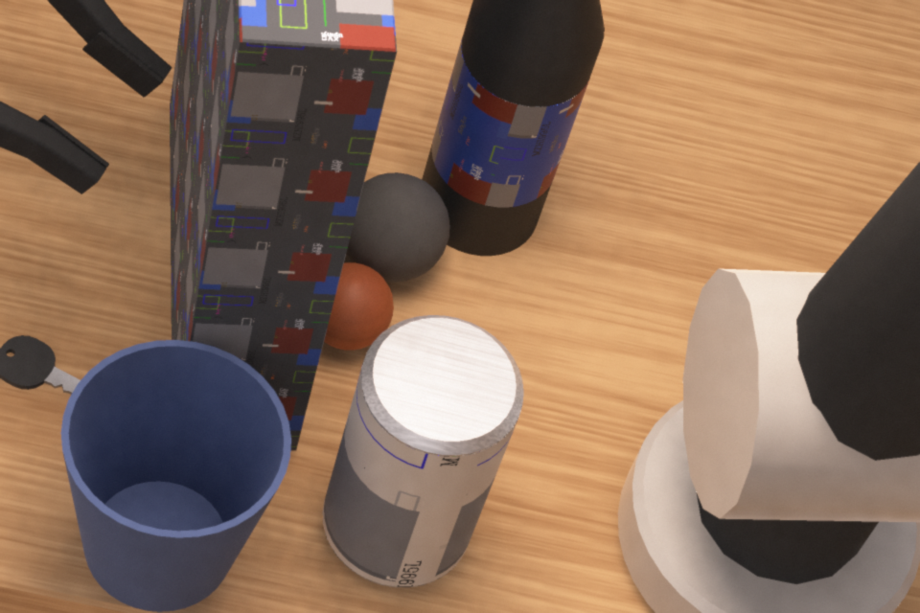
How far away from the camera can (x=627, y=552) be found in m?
1.038

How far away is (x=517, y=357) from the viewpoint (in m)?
1.098

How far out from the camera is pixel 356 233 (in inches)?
42.35

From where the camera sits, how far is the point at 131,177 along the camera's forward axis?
1114mm

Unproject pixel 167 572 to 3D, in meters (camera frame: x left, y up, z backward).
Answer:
(0.118, -0.107, -0.946)

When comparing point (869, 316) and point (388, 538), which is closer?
point (869, 316)

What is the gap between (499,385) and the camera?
36.99 inches

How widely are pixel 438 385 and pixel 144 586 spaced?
0.492 feet

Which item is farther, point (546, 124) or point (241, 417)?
point (546, 124)

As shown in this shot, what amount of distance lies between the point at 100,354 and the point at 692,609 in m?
0.287

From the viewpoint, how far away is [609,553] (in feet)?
3.438

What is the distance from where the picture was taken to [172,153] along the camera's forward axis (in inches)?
43.51

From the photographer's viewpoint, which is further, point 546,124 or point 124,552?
point 546,124

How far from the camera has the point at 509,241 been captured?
1.122 metres

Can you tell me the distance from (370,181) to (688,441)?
203mm

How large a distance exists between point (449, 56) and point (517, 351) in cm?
17.8

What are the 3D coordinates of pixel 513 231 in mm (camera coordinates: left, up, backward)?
(-25, 36, -1115)
